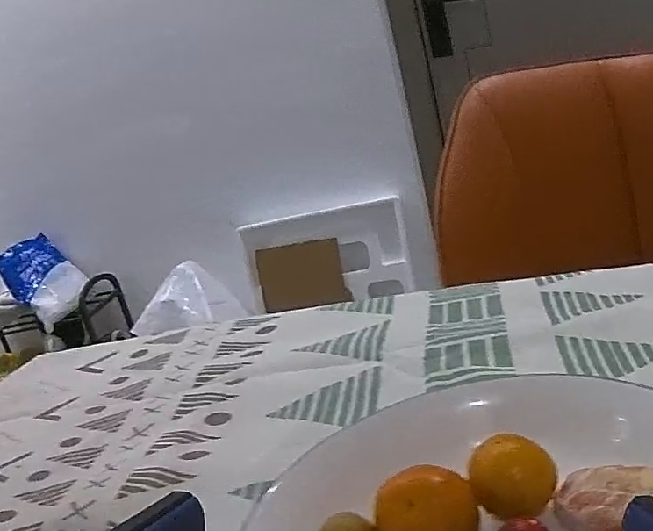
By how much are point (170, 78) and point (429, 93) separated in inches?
28.79

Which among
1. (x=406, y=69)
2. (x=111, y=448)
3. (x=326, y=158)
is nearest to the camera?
(x=111, y=448)

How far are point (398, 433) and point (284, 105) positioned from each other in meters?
1.549

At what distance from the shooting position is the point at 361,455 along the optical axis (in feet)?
0.964

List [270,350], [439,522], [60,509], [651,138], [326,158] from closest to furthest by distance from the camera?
1. [439,522]
2. [60,509]
3. [270,350]
4. [651,138]
5. [326,158]

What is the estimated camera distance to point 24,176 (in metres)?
2.015

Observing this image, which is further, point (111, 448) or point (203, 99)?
point (203, 99)

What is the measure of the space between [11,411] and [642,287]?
547 millimetres

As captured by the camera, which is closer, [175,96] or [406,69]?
[406,69]

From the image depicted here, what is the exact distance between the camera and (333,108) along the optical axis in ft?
5.664

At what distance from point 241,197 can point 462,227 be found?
1253 mm

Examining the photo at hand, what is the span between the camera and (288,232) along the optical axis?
1.828m

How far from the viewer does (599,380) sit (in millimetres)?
282

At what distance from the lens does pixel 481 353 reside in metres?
0.410

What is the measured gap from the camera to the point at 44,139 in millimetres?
1955

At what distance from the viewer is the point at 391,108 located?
1689mm

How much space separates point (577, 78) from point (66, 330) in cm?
175.8

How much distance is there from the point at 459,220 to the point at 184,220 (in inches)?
53.95

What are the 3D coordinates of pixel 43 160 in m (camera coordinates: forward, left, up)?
(1.980, 0.924, 0.358)

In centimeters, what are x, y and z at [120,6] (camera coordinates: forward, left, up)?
(175.6, 61.5, 76.4)

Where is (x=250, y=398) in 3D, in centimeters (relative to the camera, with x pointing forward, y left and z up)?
(43.9, 5.3, -9.0)

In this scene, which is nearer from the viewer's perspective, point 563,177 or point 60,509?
point 60,509

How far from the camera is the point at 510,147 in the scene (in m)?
0.716
